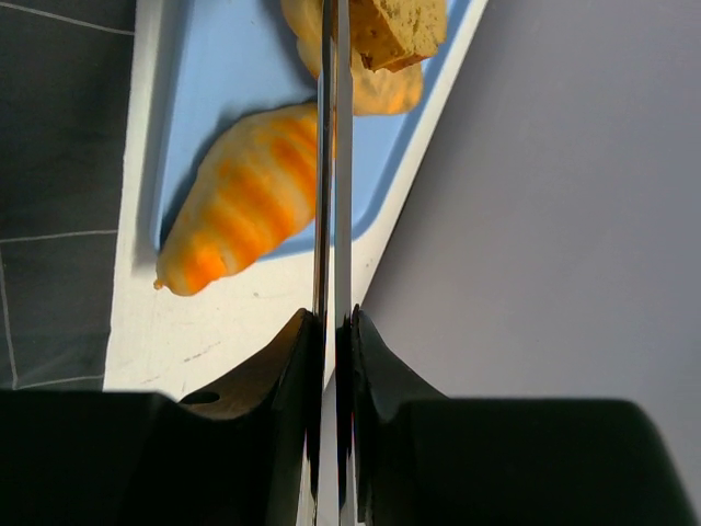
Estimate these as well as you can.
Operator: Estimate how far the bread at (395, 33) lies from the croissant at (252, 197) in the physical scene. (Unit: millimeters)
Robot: 108mm.
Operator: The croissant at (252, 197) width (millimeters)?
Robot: 68mm.
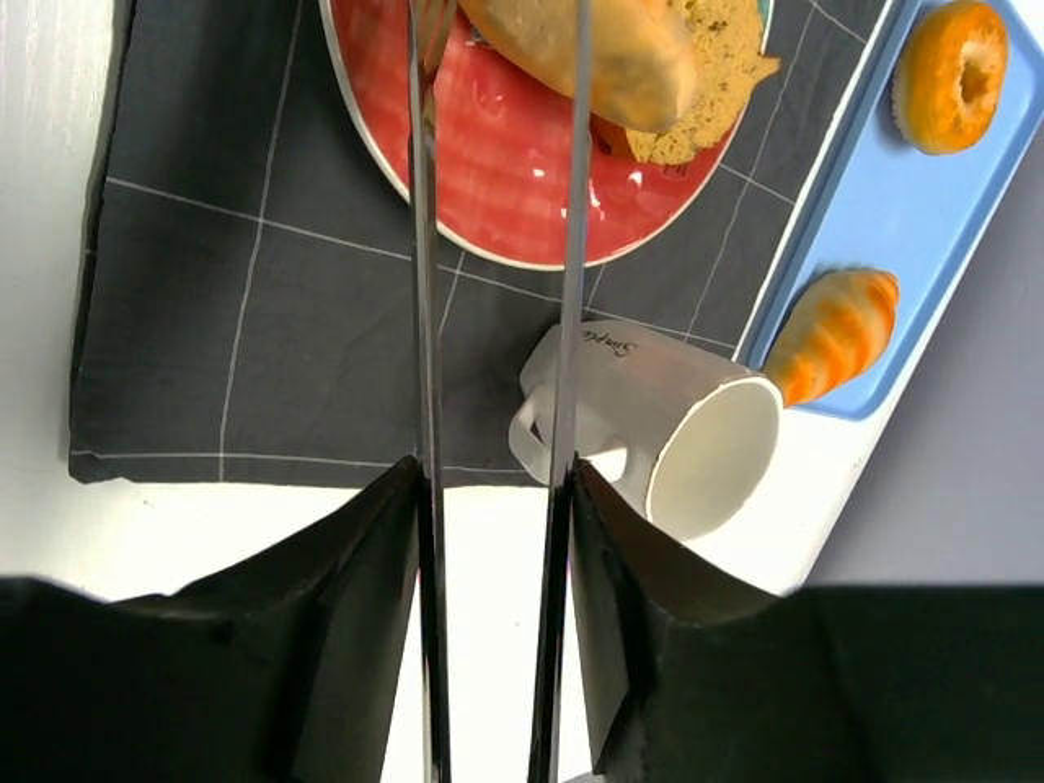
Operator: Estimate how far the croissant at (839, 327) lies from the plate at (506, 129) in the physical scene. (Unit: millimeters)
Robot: 277mm.
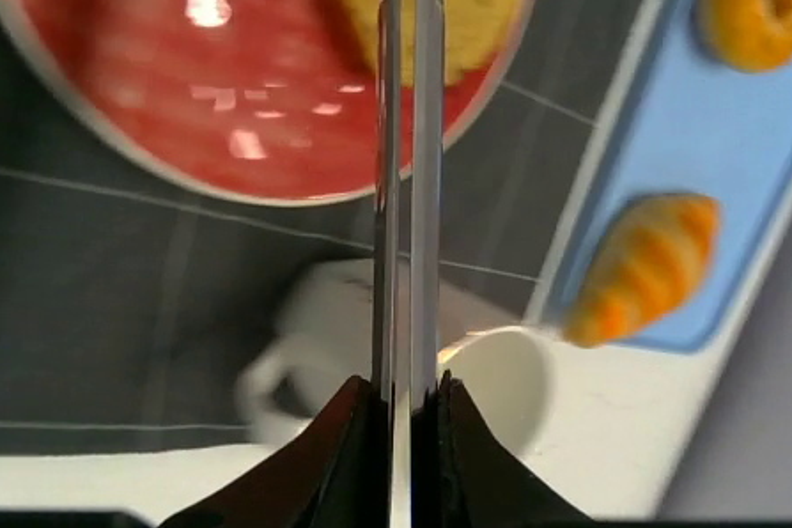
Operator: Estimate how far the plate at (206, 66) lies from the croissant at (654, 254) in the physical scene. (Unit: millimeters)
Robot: 285mm.
